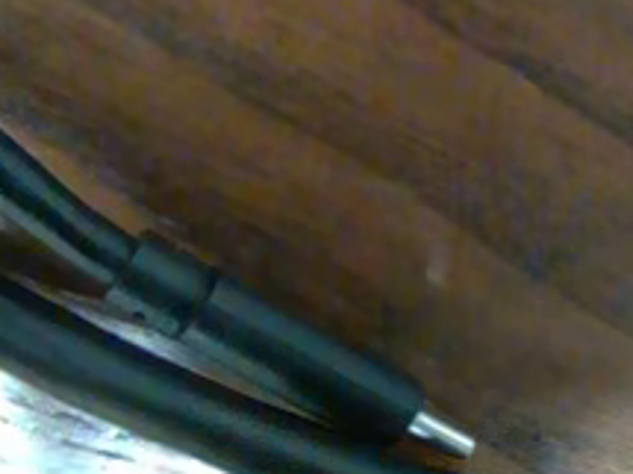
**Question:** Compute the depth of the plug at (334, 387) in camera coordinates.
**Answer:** approx. 8.3 centimeters

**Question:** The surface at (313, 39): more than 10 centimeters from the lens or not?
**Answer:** nope

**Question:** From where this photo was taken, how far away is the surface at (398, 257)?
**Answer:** approx. 8.2 centimeters

